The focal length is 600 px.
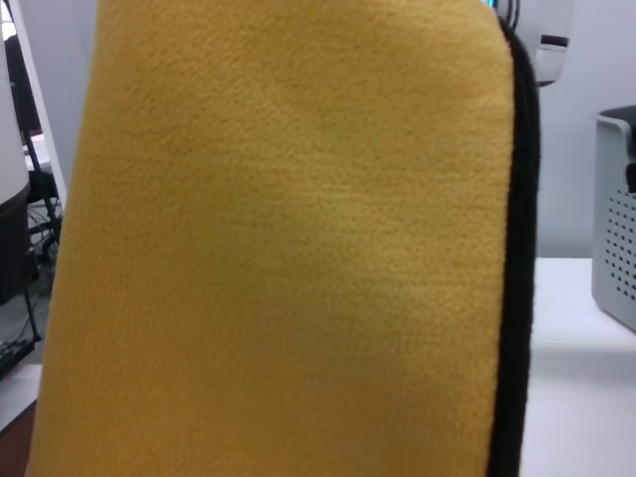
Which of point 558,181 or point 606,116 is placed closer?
point 606,116

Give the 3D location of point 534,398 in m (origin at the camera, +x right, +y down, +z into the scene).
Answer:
(0.176, 0.134, 0.511)

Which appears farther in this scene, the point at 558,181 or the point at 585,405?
the point at 558,181

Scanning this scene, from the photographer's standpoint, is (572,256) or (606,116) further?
(572,256)

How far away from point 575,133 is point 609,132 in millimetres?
199

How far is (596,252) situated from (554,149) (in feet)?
0.648

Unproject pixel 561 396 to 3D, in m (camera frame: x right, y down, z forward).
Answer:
(0.200, 0.132, 0.514)

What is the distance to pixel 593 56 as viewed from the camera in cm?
72.1

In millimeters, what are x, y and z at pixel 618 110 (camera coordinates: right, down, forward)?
(293, -129, 607)

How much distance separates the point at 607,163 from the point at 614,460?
0.276 meters

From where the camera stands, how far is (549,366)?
0.554 m

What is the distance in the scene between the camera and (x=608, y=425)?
1.558 feet

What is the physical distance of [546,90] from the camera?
746 millimetres

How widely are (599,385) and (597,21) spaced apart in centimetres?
42.8

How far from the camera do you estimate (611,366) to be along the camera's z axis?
0.550 metres

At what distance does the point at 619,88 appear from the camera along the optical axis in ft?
2.388

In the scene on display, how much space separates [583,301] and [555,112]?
0.242 metres

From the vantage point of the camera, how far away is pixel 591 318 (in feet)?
2.074

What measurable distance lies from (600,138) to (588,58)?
0.622 feet

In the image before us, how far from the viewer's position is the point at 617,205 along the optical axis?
57.1cm

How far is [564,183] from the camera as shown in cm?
78.2
